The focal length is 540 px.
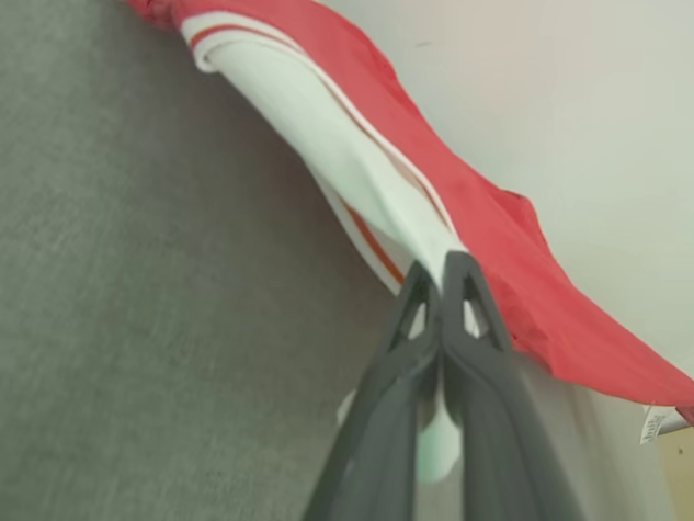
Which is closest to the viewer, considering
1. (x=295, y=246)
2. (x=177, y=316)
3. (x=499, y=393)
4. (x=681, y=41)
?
(x=499, y=393)

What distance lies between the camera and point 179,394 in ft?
0.534

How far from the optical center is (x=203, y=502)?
15.7 centimetres

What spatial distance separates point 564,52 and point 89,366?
1.745ft

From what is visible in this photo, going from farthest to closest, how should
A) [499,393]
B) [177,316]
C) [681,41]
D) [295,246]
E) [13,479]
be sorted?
1. [681,41]
2. [295,246]
3. [177,316]
4. [13,479]
5. [499,393]

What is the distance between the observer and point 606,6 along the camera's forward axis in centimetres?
48.2

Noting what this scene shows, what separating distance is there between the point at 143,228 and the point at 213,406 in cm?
5.9

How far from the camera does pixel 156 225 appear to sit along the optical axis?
0.588 feet

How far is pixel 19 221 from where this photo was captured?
148 millimetres

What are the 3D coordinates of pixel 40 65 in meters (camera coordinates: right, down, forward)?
(-0.091, -0.058, 0.171)

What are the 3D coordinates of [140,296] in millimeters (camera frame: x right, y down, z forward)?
(-59, 11, 166)

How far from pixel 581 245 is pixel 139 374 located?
706 mm

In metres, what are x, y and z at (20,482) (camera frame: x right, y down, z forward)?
(-0.072, 0.049, 0.128)

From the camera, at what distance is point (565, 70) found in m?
0.536

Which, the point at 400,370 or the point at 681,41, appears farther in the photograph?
the point at 681,41

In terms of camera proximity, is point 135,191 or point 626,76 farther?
point 626,76

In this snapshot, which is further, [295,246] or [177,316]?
[295,246]

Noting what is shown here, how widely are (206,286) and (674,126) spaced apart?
61.0cm

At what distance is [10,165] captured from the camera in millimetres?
152

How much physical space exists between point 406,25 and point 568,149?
25.1 centimetres

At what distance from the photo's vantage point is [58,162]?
0.535 feet

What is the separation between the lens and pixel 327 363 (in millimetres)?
214

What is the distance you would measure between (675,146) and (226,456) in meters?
0.646
